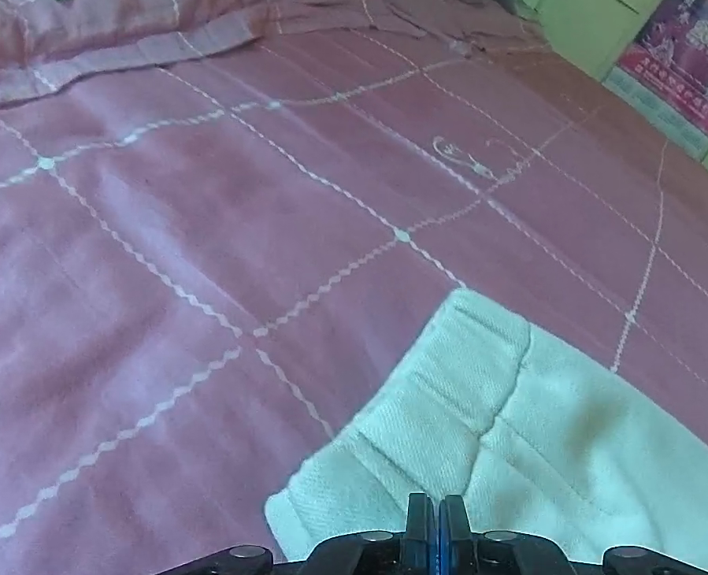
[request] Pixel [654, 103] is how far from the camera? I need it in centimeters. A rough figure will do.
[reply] 161 cm from the camera.
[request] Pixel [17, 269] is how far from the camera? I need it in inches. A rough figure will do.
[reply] 8 in.
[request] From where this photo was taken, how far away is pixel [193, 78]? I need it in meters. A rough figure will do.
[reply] About 0.40 m.
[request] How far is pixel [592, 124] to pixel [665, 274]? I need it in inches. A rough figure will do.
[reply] ~16 in
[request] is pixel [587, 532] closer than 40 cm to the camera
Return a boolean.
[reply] true
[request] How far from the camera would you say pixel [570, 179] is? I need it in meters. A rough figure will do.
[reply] Depth: 0.55 m.
